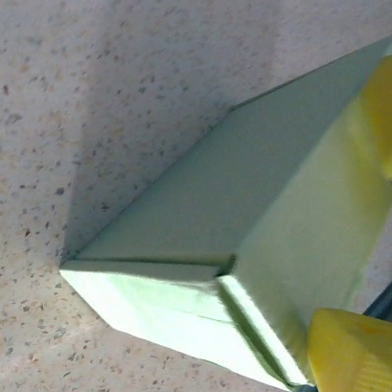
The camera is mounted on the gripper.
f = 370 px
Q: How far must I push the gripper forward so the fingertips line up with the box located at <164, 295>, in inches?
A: 0.7 in
